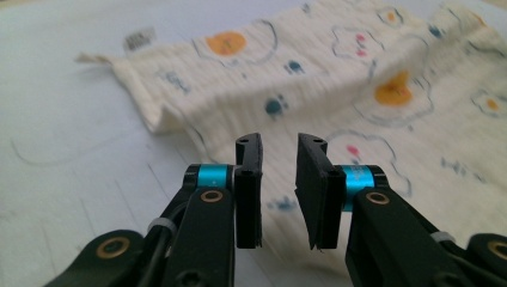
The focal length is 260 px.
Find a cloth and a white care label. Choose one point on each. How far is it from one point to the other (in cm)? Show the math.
Cloth: at (399, 77), depth ≈ 21.5 cm
White care label: at (140, 40), depth ≈ 23.6 cm
Offset in the image plane ≈ 22.9 cm
Depth offset = 23.6 - 21.5 = 2.1 cm
Straight-line distance = √(offset in the image plane² + depth offset²) = √(22.9² + 2.1²) = 23.0 cm
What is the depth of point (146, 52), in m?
0.23
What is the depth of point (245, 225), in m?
0.08
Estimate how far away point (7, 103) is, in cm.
18.3
